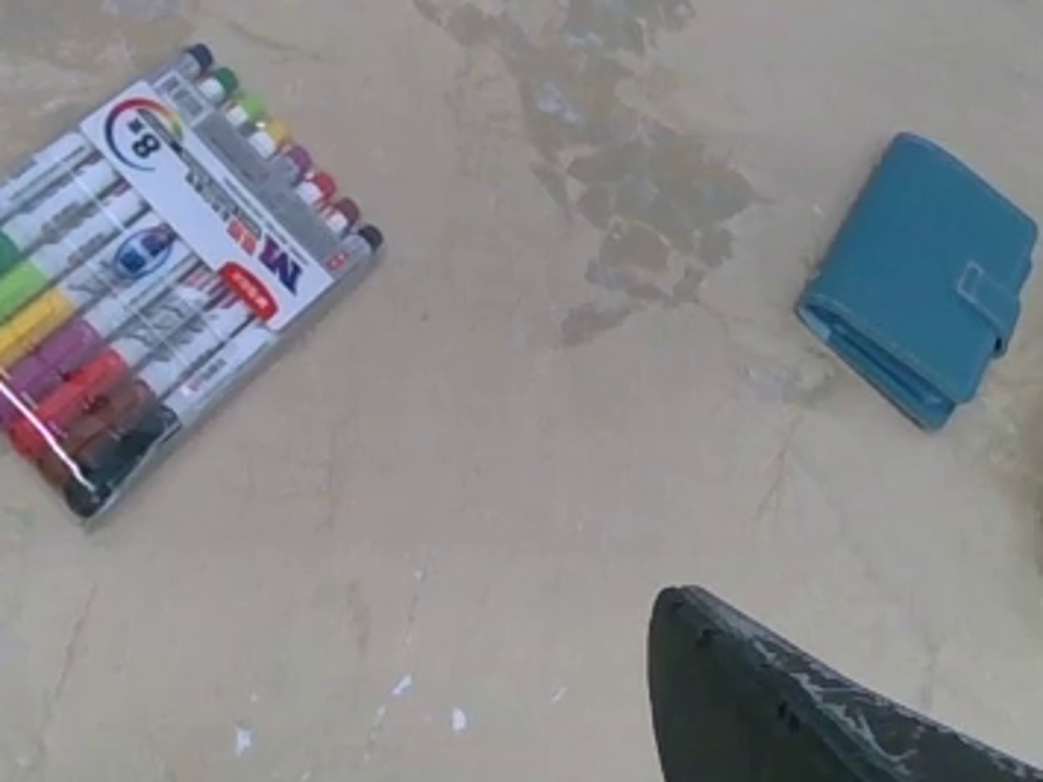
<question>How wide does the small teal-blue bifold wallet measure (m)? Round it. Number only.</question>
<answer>0.08</answer>
